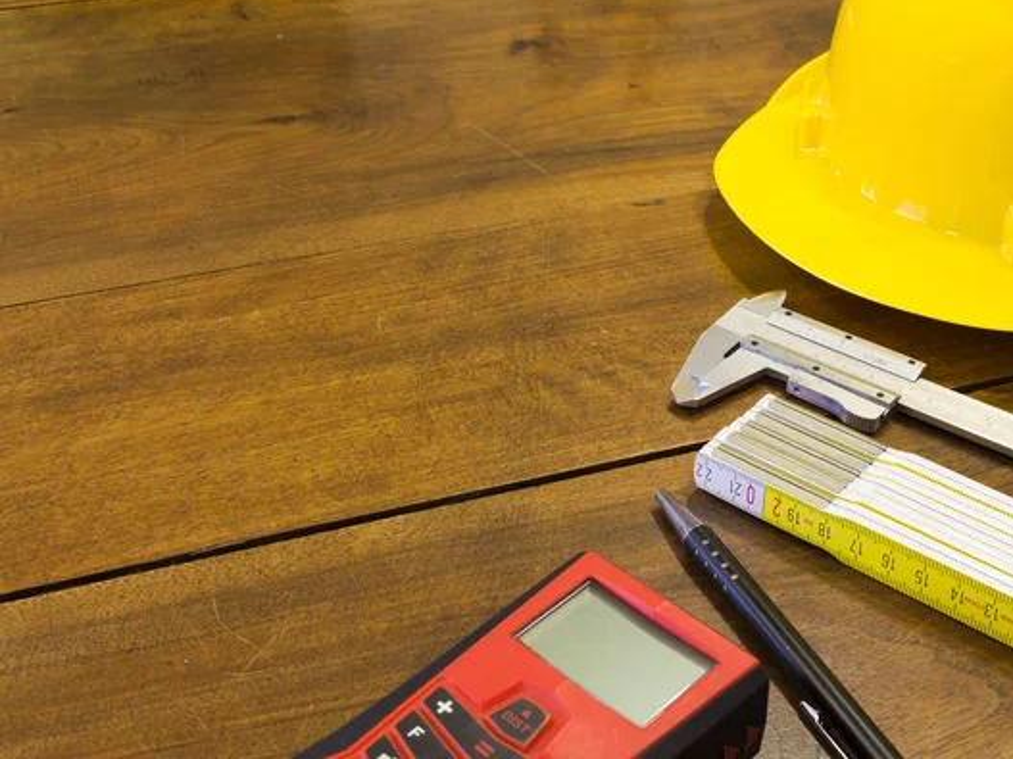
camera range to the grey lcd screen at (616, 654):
42.5 centimeters
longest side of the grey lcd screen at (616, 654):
3.6 centimeters
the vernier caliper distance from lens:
50.8 centimeters
